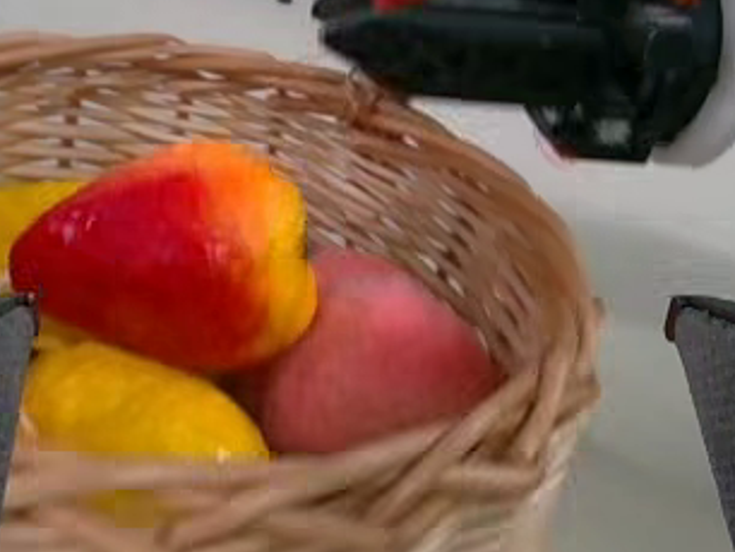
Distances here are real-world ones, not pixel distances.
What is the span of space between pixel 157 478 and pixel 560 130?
17.1 centimetres

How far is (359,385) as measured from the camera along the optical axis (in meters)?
0.228

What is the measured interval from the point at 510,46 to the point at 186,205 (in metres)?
0.093

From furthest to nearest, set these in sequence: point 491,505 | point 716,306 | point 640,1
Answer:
point 640,1
point 491,505
point 716,306

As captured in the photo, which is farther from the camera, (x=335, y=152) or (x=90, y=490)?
(x=335, y=152)

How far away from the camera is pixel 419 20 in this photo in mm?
245

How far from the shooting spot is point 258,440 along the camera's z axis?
0.743ft

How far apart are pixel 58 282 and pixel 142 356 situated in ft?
0.089

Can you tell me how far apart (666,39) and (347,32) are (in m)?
0.080

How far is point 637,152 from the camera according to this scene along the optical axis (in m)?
0.266

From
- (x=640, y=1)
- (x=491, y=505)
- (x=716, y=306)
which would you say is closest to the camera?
(x=716, y=306)

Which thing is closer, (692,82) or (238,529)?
(238,529)

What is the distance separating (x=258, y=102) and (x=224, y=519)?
0.177m

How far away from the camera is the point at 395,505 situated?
0.147m

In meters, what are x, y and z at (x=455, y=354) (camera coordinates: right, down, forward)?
(0.021, 0.019, 0.236)

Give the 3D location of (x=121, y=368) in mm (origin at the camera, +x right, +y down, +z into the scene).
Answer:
(-59, 22, 222)

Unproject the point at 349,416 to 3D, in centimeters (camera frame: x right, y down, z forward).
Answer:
(-0.5, 3.3, 22.7)

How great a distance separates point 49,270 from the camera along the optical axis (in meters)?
0.223

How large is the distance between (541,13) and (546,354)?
106 mm

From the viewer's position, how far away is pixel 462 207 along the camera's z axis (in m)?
0.258

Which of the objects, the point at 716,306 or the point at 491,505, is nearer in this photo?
the point at 716,306

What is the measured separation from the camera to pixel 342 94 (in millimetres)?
277

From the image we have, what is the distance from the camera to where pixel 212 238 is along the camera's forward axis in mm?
218
